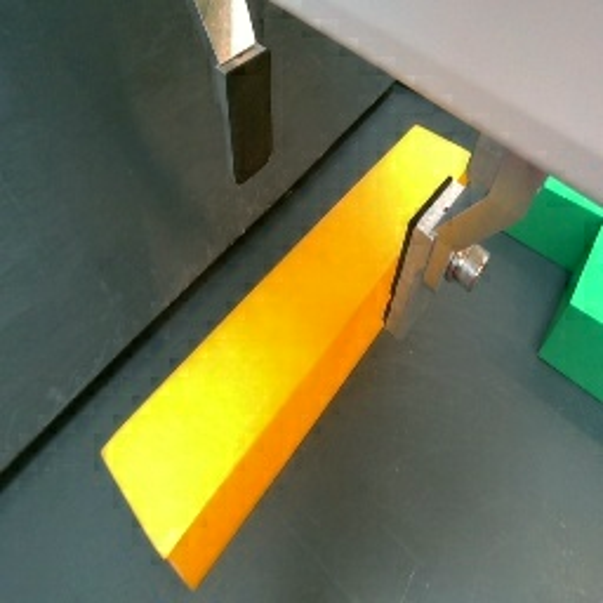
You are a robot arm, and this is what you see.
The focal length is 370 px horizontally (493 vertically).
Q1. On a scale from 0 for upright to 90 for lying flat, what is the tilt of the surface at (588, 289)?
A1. 89°

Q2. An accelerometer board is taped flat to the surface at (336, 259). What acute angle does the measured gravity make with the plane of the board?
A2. 90°

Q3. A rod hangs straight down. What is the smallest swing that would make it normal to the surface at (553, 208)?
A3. 88°

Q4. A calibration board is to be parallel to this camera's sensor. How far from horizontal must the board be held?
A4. 41°

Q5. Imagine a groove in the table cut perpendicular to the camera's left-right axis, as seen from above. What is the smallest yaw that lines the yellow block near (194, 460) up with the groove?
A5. 43°

